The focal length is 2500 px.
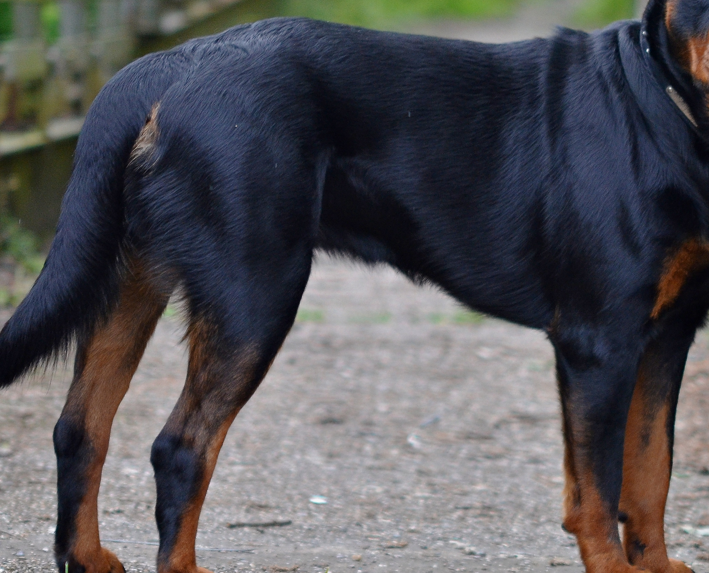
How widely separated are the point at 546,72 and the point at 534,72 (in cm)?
3

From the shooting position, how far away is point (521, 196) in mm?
6079

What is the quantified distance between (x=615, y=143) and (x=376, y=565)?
122cm

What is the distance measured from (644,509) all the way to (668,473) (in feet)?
0.46

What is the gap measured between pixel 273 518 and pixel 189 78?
1.64 metres

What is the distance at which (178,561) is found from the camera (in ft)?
18.1

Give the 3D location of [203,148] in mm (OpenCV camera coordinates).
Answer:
(-336, -307, 5554)

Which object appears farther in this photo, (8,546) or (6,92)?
(6,92)

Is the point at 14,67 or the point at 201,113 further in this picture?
the point at 14,67

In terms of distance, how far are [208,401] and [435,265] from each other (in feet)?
2.92

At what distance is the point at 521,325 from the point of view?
20.9 feet

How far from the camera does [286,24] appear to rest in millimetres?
6054

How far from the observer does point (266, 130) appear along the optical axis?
560cm

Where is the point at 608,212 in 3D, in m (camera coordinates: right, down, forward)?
(0.59, -0.17, 5.79)

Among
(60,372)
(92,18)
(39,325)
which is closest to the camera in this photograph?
(39,325)

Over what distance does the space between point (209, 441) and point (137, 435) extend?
2.63 m

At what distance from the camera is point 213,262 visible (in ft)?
18.2

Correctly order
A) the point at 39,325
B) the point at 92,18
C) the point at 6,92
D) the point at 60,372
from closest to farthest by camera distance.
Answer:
the point at 39,325, the point at 60,372, the point at 6,92, the point at 92,18

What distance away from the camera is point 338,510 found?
7086 mm

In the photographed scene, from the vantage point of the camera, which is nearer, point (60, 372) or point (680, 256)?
point (680, 256)

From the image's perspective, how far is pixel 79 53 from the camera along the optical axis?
13337 millimetres

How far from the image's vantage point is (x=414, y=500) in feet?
24.0

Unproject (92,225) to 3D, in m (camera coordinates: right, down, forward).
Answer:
(-0.59, -0.14, 5.66)
